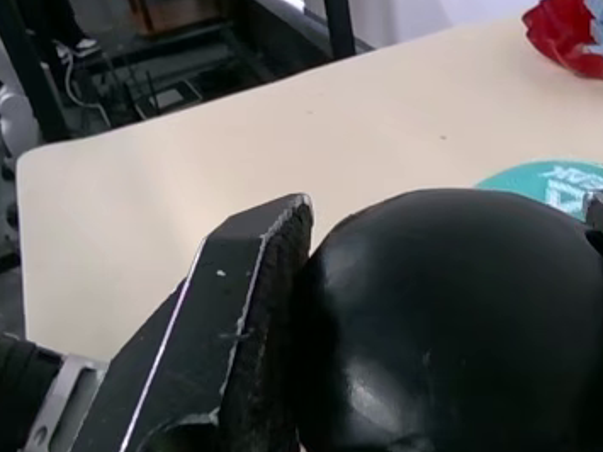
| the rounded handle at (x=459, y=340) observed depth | 7 centimeters |
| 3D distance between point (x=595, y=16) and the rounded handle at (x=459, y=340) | 80 centimeters |
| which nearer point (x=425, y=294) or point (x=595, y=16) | point (x=425, y=294) |
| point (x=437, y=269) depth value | 8 centimeters |
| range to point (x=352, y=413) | 7 centimeters |
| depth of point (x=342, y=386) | 7 centimeters |
